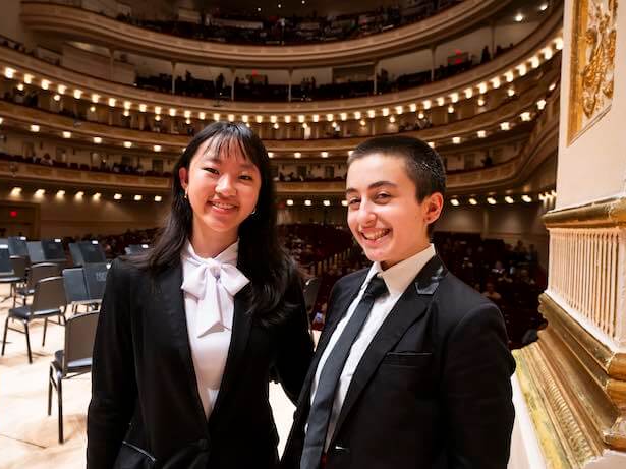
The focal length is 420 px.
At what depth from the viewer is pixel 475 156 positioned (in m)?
20.4

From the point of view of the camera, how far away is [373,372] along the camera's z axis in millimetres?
1024

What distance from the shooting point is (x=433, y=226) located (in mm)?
1247

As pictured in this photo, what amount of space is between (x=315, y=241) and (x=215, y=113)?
1334cm

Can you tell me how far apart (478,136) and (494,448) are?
19.2 meters

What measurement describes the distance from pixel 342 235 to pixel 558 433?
51.4 feet

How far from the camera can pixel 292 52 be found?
24.2 metres

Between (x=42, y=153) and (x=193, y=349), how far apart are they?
23131 mm

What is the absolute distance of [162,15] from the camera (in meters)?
27.6

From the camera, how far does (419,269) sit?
1138 millimetres

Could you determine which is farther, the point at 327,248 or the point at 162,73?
the point at 162,73

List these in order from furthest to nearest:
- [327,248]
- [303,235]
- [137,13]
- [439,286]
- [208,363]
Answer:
1. [137,13]
2. [303,235]
3. [327,248]
4. [208,363]
5. [439,286]

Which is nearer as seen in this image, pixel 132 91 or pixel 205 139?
pixel 205 139

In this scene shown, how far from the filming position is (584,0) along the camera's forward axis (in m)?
1.65

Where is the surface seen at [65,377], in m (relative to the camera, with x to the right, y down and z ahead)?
(-1.98, 1.15, 3.34)

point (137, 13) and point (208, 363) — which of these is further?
point (137, 13)

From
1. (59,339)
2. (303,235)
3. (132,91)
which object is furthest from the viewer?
(132,91)

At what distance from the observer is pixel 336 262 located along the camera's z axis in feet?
41.4

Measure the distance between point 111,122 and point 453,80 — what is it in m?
17.8

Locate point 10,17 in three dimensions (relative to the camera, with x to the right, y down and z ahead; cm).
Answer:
(-1410, -1011, 1943)

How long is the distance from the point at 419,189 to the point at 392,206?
93 millimetres

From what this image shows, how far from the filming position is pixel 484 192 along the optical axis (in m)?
18.5

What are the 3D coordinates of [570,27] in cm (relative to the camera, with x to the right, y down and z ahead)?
(111, -89, 181)
